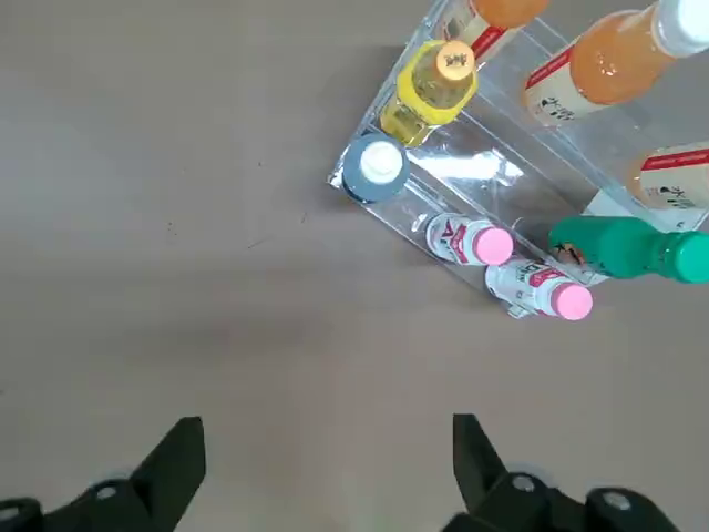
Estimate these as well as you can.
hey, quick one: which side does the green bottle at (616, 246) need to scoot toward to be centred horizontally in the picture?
left
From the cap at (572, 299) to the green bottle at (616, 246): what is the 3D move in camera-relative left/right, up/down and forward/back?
right: 1.1 in, up: 2.2 in, back: 1.2 in
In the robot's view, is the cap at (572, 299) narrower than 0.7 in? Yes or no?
no
